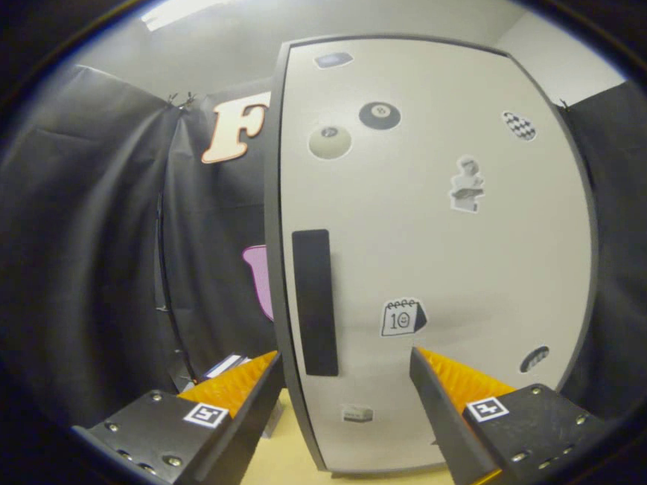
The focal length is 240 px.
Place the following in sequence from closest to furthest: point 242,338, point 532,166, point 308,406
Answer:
1. point 532,166
2. point 308,406
3. point 242,338

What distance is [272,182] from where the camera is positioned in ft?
0.772

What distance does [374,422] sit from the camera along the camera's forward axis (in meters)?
0.213

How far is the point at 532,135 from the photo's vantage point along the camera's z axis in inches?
6.70

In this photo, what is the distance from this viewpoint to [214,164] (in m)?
0.724

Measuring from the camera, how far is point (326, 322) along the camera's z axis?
19.7cm

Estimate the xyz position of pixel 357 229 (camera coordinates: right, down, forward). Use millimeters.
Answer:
(30, -13, 215)

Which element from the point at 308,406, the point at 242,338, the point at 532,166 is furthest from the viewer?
the point at 242,338

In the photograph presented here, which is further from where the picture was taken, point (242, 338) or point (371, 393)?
point (242, 338)

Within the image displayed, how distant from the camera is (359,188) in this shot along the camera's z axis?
0.707ft

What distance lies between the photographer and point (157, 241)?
0.724 m

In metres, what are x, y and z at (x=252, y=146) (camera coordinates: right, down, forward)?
(-0.231, -0.349, 0.695)

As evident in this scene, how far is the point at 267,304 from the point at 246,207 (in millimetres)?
341

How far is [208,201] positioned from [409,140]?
0.698m

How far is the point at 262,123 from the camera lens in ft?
2.239

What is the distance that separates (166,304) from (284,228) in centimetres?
74.7

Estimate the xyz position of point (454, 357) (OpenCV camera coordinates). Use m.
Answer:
(0.129, 0.132, 0.193)

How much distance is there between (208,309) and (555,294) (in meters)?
0.866

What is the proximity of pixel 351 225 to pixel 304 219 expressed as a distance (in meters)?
0.044

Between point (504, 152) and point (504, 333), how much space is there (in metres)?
0.215

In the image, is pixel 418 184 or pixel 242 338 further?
pixel 242 338

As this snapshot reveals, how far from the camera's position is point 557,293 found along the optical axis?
0.164 metres
